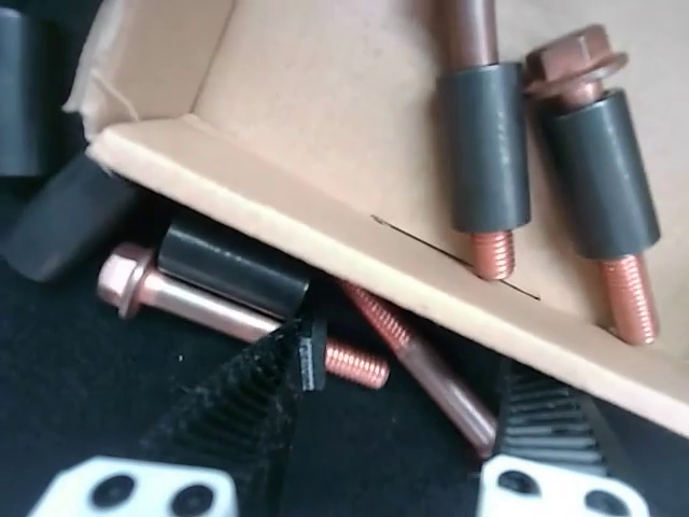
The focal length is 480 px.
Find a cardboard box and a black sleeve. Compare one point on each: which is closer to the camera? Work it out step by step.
Cardboard box: at (324, 242), depth ≈ 9.1 cm
Black sleeve: at (231, 264), depth ≈ 12.1 cm
Depths: 9.1 < 12.1
Closer to the camera: cardboard box
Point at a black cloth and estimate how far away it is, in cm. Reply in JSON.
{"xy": [65, 377], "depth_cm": 13.5}
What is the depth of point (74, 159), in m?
0.113
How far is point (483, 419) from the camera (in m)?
0.133
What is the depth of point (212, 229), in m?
0.121
